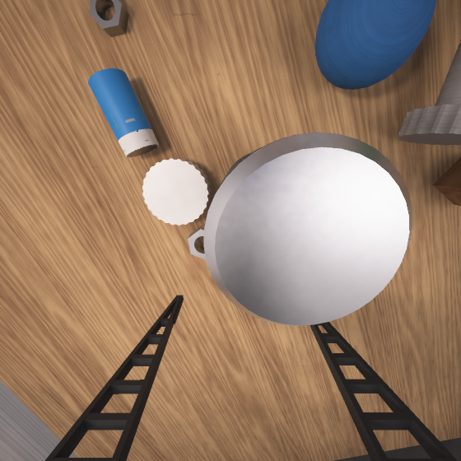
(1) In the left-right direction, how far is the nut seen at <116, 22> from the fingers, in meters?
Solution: 0.082 left
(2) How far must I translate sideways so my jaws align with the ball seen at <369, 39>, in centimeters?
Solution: 6.2 right
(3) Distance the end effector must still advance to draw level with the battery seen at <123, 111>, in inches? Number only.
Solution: 0.9
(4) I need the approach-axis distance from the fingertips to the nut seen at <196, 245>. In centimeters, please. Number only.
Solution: 3.9
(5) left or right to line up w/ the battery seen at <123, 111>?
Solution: left
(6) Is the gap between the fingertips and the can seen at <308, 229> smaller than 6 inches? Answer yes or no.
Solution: yes
